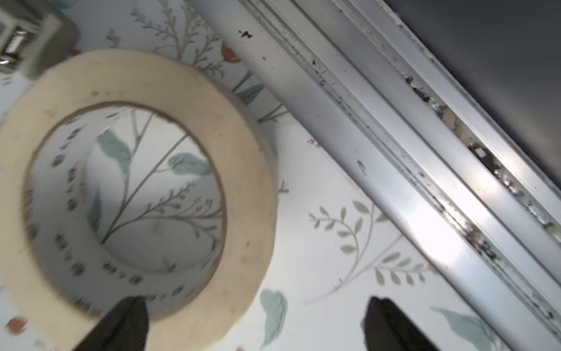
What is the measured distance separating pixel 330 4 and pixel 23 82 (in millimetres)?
163

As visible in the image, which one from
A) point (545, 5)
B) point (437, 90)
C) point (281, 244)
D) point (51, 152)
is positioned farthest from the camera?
point (437, 90)

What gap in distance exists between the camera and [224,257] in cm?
12.2

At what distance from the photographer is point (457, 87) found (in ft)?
0.614

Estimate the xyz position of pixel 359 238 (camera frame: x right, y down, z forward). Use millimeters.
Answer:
(36, 26, 159)

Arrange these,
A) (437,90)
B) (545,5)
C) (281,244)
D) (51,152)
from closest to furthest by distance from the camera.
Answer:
1. (545,5)
2. (51,152)
3. (281,244)
4. (437,90)

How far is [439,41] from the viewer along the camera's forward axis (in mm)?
169

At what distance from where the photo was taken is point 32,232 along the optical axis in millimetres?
128

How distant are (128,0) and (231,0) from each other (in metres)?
0.049

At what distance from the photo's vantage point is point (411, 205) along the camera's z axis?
16.3cm

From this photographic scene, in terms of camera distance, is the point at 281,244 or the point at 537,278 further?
the point at 537,278

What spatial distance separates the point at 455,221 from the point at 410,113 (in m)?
0.060

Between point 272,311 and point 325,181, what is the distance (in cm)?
6.5

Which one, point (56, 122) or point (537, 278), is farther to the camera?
point (537, 278)

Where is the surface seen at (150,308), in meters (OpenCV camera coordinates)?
(-0.053, 0.049, 0.135)

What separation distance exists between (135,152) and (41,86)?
1.90 inches

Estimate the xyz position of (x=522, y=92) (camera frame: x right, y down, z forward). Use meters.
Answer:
(0.110, -0.036, 0.151)

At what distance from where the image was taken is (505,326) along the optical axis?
0.170 meters

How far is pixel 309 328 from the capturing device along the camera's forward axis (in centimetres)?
16.7

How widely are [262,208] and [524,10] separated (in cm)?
11.1

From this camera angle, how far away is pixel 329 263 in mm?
161

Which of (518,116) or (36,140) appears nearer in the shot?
(36,140)

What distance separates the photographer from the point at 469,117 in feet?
0.621
